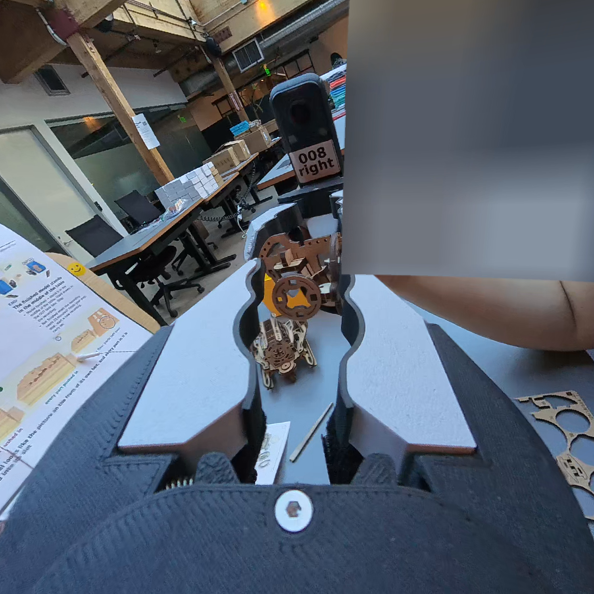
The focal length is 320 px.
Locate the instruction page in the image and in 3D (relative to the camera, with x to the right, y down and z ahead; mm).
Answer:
(5, 352), at (-357, 66, 403)

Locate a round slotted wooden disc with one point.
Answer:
(296,296)

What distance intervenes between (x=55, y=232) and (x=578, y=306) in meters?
5.496

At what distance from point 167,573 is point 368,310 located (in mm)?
75

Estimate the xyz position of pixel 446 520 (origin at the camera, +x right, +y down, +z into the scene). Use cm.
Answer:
(2.3, 3.4, 5.0)

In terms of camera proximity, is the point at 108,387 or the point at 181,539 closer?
the point at 181,539

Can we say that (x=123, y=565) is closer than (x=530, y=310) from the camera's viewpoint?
Yes

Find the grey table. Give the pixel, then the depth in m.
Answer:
(521, 373), 0.382 m

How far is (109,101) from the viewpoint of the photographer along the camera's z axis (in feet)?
13.629

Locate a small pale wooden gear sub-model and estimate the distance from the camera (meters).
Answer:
(282, 354), 0.527 meters

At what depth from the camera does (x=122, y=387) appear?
77 millimetres

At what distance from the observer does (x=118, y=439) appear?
0.218 feet

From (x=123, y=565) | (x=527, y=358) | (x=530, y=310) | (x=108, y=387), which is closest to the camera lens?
(x=123, y=565)

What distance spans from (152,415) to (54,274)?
0.535 m

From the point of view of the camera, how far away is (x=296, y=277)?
0.143 metres

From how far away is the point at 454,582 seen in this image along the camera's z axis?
0.044 m

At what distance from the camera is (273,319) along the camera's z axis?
567mm

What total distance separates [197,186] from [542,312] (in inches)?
133.84

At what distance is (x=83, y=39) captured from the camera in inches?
150.86

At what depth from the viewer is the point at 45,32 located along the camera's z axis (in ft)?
12.448

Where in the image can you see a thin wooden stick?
(311,432)

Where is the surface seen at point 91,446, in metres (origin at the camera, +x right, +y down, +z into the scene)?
(-0.040, 0.029, 0.065)
